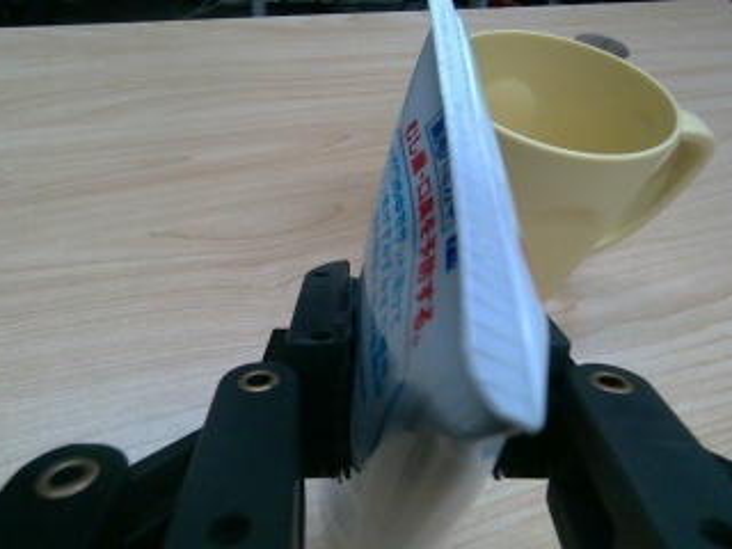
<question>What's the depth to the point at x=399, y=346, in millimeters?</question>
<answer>69 millimeters</answer>
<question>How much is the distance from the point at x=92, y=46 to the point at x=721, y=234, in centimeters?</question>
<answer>43.1 centimeters</answer>
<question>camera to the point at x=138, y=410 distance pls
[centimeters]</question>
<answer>18.6 centimeters</answer>
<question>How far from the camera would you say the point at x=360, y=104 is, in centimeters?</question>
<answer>34.0 centimeters</answer>
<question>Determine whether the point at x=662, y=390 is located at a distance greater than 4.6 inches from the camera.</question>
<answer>Yes</answer>
